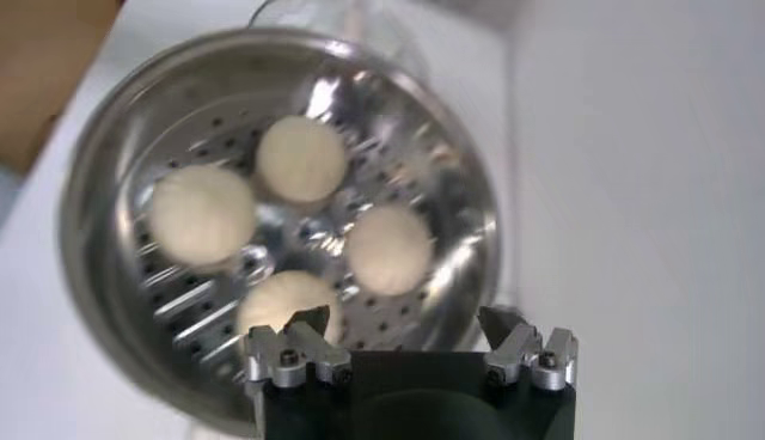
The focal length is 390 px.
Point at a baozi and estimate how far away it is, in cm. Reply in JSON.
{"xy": [300, 158], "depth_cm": 31.4}
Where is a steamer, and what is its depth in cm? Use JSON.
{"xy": [459, 203], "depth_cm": 35.6}
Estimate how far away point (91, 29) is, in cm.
123.6
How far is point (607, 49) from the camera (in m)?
0.539
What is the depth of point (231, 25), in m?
0.560
